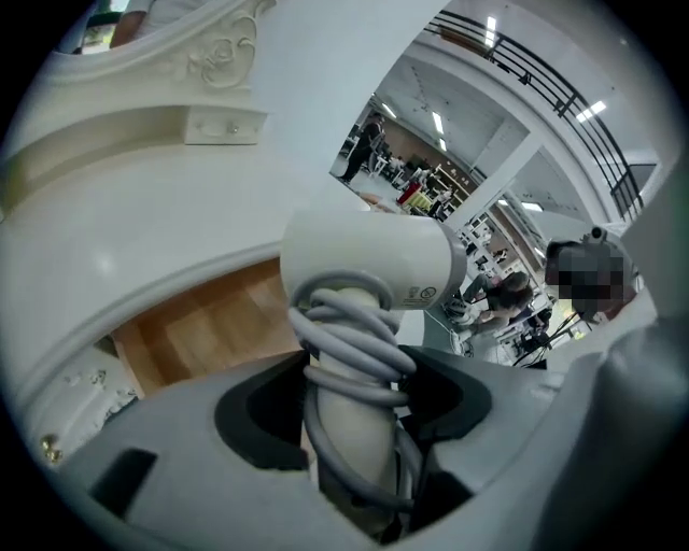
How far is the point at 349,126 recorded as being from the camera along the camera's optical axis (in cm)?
63.2

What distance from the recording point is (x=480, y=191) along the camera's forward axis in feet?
5.28

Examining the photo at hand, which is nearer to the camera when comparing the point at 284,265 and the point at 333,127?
the point at 284,265

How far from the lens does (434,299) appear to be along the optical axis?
0.12m

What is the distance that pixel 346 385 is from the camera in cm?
7.9

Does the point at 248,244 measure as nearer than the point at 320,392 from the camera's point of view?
No

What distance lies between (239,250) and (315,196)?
0.19m

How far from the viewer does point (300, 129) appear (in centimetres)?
48.4

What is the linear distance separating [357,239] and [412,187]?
15.179 ft

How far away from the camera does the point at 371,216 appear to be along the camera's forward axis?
11.5cm

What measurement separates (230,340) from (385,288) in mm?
236

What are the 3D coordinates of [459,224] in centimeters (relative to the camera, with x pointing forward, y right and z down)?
(192.6, 152.5, -67.9)

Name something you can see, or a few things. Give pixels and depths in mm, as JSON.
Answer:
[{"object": "dryer", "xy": [366, 258], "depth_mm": 109}]

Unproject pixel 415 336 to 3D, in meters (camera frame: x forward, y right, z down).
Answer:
(0.250, 0.112, 0.104)

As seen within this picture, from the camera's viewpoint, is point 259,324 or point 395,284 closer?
point 395,284

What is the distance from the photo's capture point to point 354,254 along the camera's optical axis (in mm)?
109

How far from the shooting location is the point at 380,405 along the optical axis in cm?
7.7

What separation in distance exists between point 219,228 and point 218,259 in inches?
1.71
